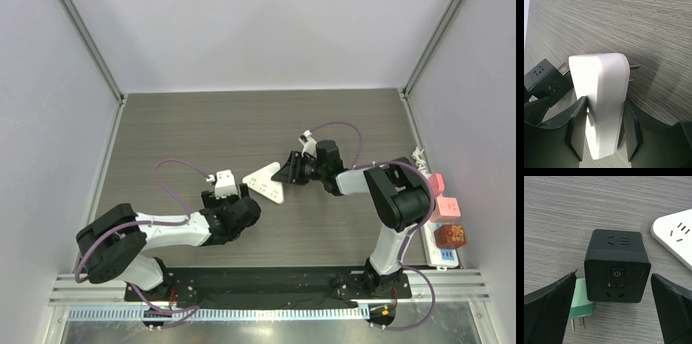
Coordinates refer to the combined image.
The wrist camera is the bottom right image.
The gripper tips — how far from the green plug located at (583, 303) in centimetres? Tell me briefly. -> Estimated at 5.0 centimetres.
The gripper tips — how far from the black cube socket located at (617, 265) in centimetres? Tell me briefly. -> Estimated at 3.1 centimetres.
